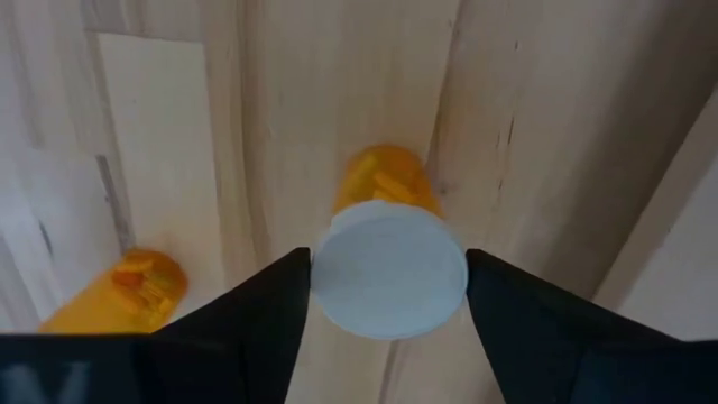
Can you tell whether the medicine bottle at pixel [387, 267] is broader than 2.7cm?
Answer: yes
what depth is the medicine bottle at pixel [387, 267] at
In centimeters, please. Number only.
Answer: 10.1
